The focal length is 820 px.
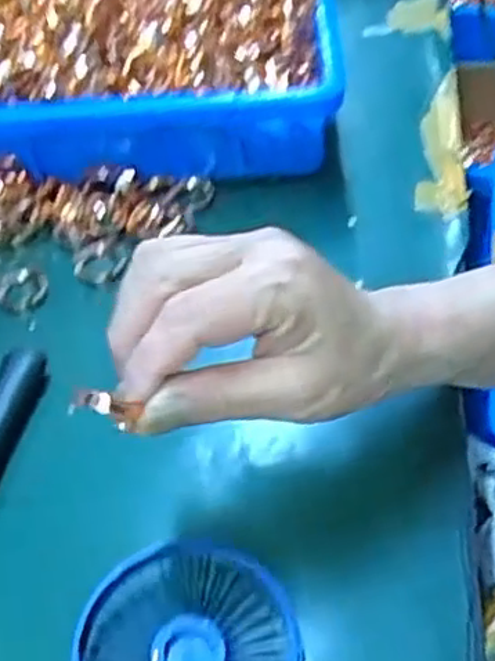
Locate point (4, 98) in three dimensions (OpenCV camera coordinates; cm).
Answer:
(-13.7, -12.8, 47.7)

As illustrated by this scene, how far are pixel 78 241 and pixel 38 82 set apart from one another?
9.0 cm

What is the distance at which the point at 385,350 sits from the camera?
1.020ft

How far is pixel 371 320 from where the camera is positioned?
0.306 metres

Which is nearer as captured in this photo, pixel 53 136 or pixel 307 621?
pixel 307 621

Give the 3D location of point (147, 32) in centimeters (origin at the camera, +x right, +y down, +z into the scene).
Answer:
(-5.7, -16.6, 48.2)

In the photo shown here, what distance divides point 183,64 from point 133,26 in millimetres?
37

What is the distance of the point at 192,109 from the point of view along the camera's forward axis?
0.468 meters

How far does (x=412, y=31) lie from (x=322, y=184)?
18.9cm

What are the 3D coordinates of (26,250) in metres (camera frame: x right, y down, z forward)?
(-0.128, -0.044, 0.482)

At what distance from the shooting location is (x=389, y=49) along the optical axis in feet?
1.971

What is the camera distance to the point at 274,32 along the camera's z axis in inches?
20.64

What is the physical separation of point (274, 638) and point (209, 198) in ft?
0.899

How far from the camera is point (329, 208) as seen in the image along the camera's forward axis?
1.634ft

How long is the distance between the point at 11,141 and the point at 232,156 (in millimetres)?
127

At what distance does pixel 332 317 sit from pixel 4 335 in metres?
0.220

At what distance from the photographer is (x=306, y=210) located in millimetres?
499

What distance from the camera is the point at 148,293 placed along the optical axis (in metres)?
0.285

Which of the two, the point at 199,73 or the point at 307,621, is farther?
the point at 199,73

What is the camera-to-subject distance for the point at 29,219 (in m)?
0.488
